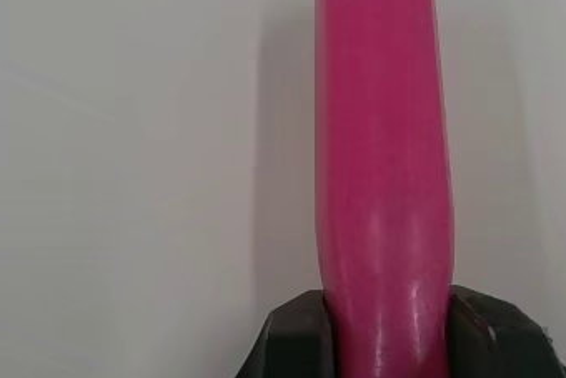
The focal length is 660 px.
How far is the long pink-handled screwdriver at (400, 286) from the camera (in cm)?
9.1
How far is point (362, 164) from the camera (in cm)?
9.3
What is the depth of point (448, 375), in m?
0.085
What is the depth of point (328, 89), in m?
0.100
